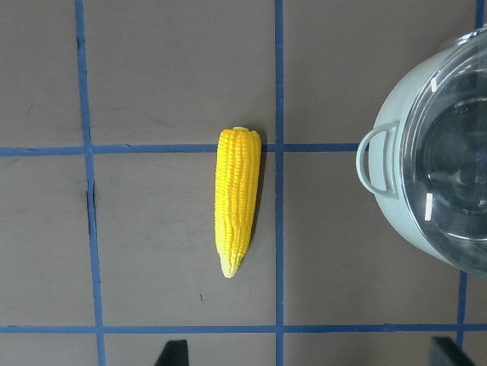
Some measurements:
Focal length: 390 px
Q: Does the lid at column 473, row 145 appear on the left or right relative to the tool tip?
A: Right.
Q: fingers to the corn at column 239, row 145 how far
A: 31.6 cm.
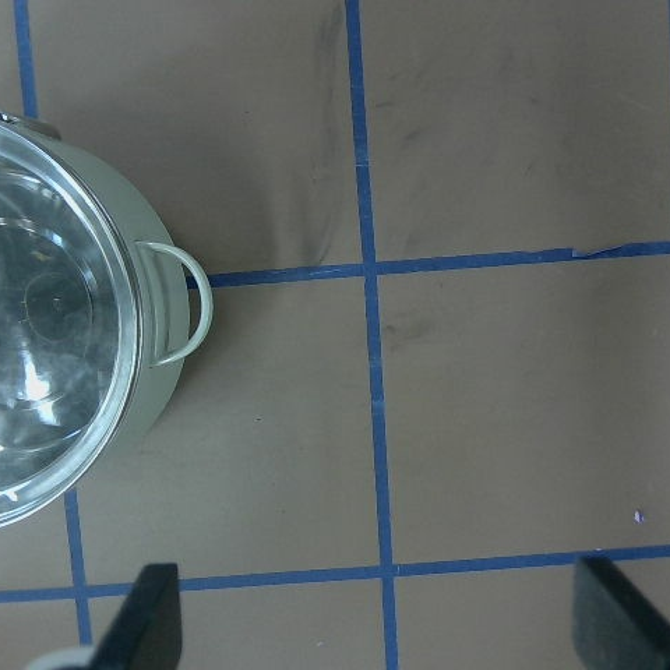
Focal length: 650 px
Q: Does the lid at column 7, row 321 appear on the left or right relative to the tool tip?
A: Left.
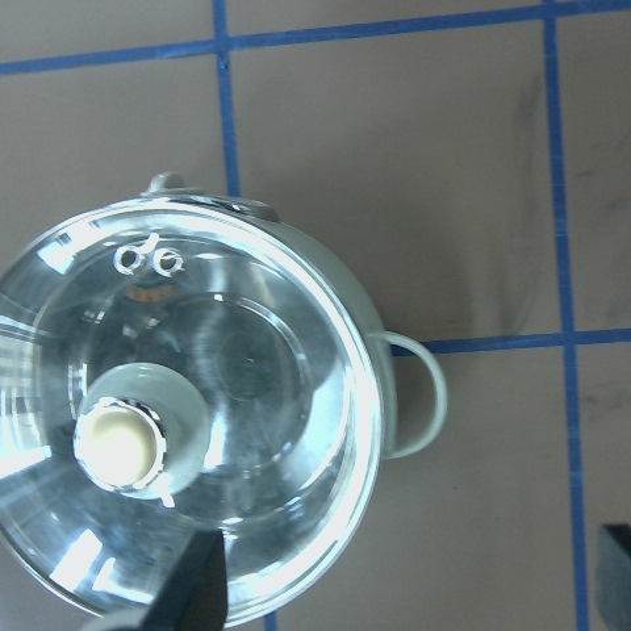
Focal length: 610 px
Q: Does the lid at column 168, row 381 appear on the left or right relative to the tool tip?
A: Left.
